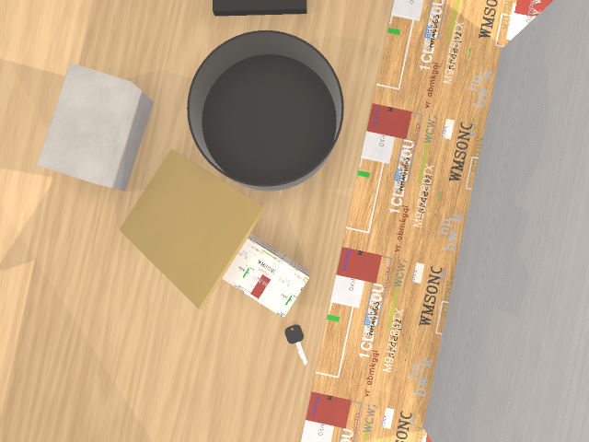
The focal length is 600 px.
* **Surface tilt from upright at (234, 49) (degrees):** 0
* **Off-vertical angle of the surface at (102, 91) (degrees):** 90
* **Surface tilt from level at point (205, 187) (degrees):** 45
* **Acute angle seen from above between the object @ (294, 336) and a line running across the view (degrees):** 69
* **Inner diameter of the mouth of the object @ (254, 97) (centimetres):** 19.0
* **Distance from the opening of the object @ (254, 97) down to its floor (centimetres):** 8.8
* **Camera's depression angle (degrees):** 89
